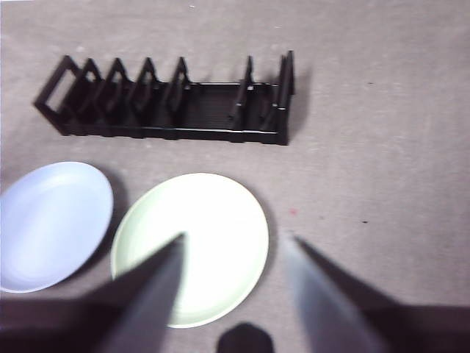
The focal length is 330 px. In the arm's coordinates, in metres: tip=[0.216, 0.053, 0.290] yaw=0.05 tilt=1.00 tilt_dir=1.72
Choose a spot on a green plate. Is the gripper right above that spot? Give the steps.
Green plate: pixel (209, 207)
Spot straight below the gripper: (276, 348)
Gap right in the image ~ -0.083 m
Gap up in the image ~ 0.177 m
Image right, in the arm's axes = (cos(yaw), sin(yaw)) = (cos(0.05), sin(0.05)) = (0.999, 0.050)
Image up, in the arm's axes = (-sin(yaw), cos(yaw)) = (-0.050, 0.999)
Move = gap right * image right + gap up * image up = -0.083 * (0.999, 0.050) + 0.177 * (-0.050, 0.999) = (-0.092, 0.173) m
Target = tip + move = (0.216, 0.053) + (-0.092, 0.173) = (0.124, 0.226) m
Length of the move = sqrt((-0.092)**2 + 0.173**2) = 0.196 m
Lined up (within 0.02 m)? 0.196 >= 0.02, so no
